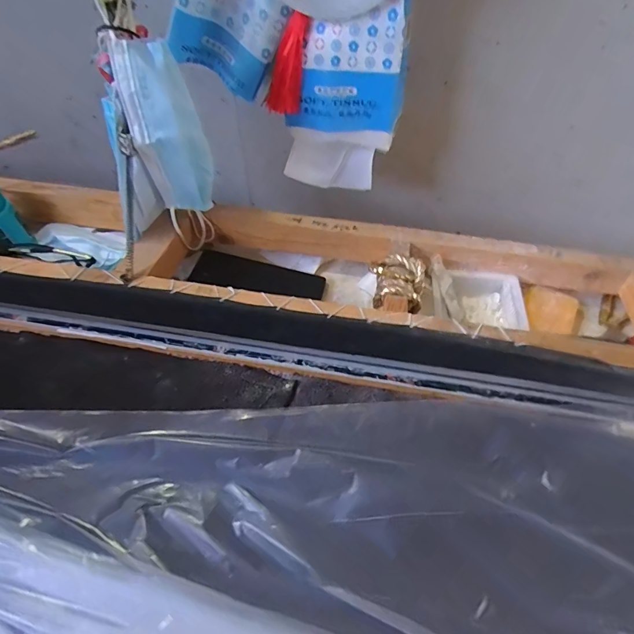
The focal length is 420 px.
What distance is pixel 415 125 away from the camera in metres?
0.562

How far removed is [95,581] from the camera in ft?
1.039

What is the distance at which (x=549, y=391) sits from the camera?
422 mm

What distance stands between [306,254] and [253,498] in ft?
0.964

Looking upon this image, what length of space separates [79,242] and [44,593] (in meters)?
0.373

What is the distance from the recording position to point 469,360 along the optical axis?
40.5 cm

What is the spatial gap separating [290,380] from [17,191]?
1.336ft

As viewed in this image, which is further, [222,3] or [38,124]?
[38,124]

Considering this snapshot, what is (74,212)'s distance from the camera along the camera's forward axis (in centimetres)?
53.9

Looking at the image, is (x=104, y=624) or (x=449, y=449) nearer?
(x=104, y=624)

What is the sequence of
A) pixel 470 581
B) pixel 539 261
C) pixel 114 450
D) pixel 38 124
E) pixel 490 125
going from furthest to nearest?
pixel 38 124, pixel 490 125, pixel 539 261, pixel 114 450, pixel 470 581

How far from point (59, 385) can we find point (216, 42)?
0.405 meters

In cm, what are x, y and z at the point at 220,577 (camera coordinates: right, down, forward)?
(-7.9, 21.4, 34.5)

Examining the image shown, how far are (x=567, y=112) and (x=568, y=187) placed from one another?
10.0 cm

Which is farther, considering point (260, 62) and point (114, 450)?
point (260, 62)

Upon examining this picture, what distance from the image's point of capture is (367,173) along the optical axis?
0.498m

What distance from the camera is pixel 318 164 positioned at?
50.7cm

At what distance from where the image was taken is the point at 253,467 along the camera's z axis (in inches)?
14.91

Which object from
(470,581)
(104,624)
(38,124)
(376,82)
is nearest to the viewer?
(104,624)

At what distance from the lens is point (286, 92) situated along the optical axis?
44.7 cm

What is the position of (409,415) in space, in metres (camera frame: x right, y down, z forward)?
(0.088, 0.094, 0.401)

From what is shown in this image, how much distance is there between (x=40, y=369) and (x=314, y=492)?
1.068ft

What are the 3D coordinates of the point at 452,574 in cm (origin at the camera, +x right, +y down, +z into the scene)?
(11.3, 21.5, 35.1)
